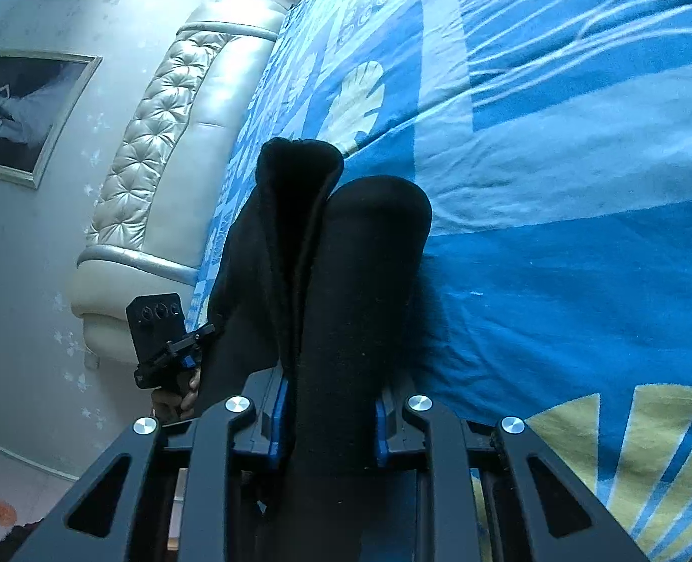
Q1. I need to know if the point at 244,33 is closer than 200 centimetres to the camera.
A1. Yes.

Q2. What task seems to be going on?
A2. folding a black garment or cloth on a bed

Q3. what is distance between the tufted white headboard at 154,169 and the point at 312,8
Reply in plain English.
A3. The tufted white headboard at 154,169 and the point at 312,8 sit about 90.1 centimetres from each other.

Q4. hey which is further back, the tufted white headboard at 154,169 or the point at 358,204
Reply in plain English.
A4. Given the tufted white headboard at 154,169 and the point at 358,204, the farther one from the lens is the tufted white headboard at 154,169.

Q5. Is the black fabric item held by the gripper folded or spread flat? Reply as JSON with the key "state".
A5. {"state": "folded"}

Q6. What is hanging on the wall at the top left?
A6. a framed picture

